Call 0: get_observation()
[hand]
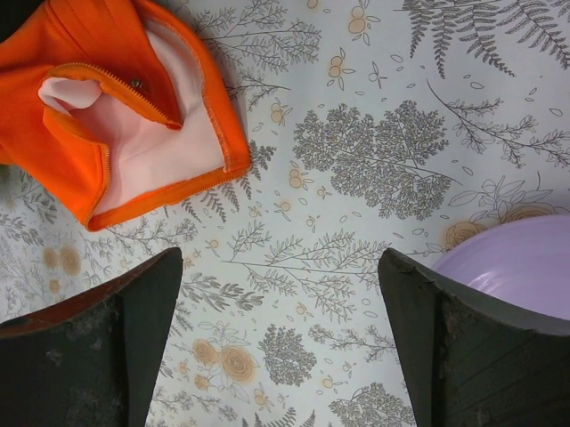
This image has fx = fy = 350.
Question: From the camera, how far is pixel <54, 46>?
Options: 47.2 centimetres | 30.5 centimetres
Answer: 30.5 centimetres

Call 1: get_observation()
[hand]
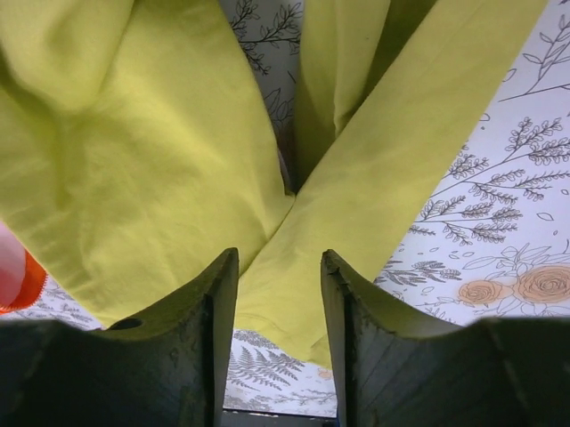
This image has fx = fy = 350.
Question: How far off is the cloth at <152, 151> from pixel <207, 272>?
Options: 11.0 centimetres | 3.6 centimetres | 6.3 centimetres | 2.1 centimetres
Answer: 11.0 centimetres

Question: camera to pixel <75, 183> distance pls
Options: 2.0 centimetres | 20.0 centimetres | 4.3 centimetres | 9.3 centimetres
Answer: 20.0 centimetres

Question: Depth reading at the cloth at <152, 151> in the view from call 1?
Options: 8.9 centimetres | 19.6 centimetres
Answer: 19.6 centimetres

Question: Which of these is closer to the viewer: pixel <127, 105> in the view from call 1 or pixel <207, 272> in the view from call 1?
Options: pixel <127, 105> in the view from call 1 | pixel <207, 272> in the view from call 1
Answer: pixel <207, 272> in the view from call 1

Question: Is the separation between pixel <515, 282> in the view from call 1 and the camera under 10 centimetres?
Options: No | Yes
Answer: No

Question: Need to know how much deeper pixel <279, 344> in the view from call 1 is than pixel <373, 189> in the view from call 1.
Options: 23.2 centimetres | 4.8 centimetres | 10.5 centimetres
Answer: 10.5 centimetres

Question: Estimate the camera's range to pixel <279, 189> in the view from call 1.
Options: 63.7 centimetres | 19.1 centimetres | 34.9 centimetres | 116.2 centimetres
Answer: 19.1 centimetres

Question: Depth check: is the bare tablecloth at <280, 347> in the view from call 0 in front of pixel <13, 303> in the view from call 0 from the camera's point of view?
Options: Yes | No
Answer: Yes

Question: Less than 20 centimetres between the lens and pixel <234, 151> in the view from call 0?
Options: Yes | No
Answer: No

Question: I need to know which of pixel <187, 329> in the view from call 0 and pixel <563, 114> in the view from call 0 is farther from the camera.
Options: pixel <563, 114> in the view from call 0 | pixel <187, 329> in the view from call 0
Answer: pixel <187, 329> in the view from call 0

